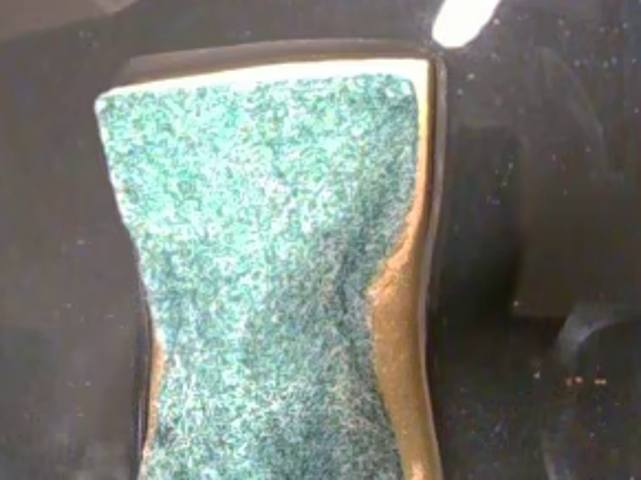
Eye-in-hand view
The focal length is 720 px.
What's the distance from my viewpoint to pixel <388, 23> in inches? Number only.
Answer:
5.4
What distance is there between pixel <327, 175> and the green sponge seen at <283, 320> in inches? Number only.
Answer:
1.0
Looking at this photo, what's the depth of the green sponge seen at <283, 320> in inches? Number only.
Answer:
4.7
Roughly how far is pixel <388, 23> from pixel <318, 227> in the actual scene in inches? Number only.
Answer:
1.8
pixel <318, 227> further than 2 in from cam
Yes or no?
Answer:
Yes
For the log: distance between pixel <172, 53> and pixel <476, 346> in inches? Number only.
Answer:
3.3
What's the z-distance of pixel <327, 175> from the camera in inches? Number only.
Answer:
4.6
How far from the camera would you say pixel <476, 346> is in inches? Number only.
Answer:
5.4
